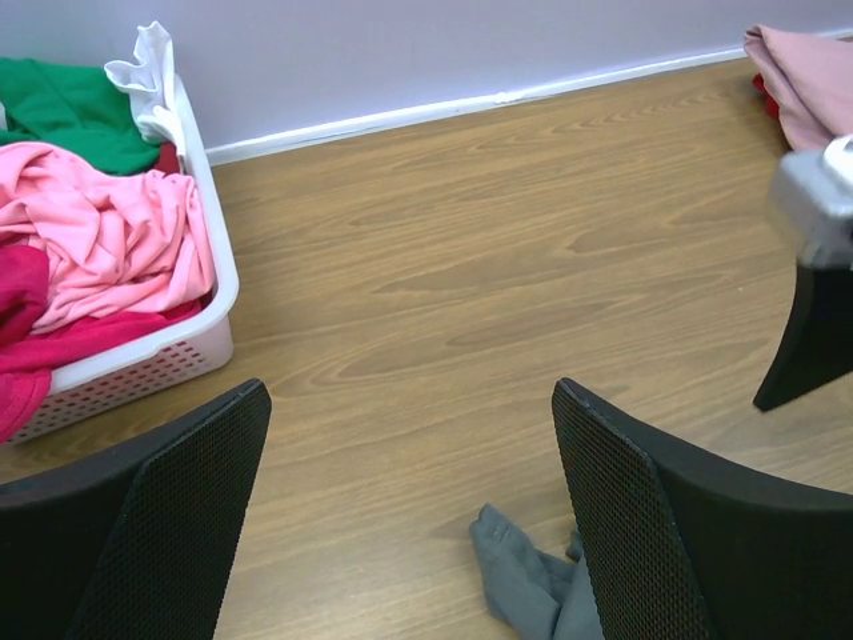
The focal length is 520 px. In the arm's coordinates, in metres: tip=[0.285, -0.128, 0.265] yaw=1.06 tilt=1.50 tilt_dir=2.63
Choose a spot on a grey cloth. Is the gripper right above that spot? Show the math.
Grey cloth: pixel (537, 592)
Going straight down, the gripper lands at: (437, 568)
Offset right in the picture ≈ 0.063 m
Offset up in the picture ≈ -0.020 m
Picture right, in the arm's axes = (cos(yaw), sin(yaw)) = (cos(1.06), sin(1.06)) = (0.489, 0.872)
Picture up, in the arm's axes = (-sin(yaw), cos(yaw)) = (-0.872, 0.489)
Move = offset right × picture right + offset up × picture up = 0.063 × (0.489, 0.872) + (-0.020) × (-0.872, 0.489) = (0.048, 0.045) m
Target = tip + move = (0.285, -0.128) + (0.048, 0.045) = (0.333, -0.083) m
Distance to move = √(0.048² + 0.045²) = 0.066 m
Lined up (within 0.02 m)? 0.066 ≥ 0.02, so no
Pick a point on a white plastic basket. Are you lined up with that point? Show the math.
White plastic basket: pixel (125, 383)
Going straight down, the gripper lands at: (437, 568)
Offset right in the picture ≈ -0.231 m
Offset up in the picture ≈ 0.122 m
Picture right, in the arm's axes = (cos(yaw), sin(yaw)) = (cos(1.06), sin(1.06)) = (0.489, 0.872)
Picture up, in the arm's axes = (-sin(yaw), cos(yaw)) = (-0.872, 0.489)
Move = offset right × picture right + offset up × picture up = -0.231 × (0.489, 0.872) + 0.122 × (-0.872, 0.489) = (-0.219, -0.142) m
Target = tip + move = (0.285, -0.128) + (-0.219, -0.142) = (0.066, -0.270) m
Distance to move = √((-0.219)² + (-0.142)²) = 0.261 m
Lined up (within 0.02 m)? 0.261 ≥ 0.02, so no
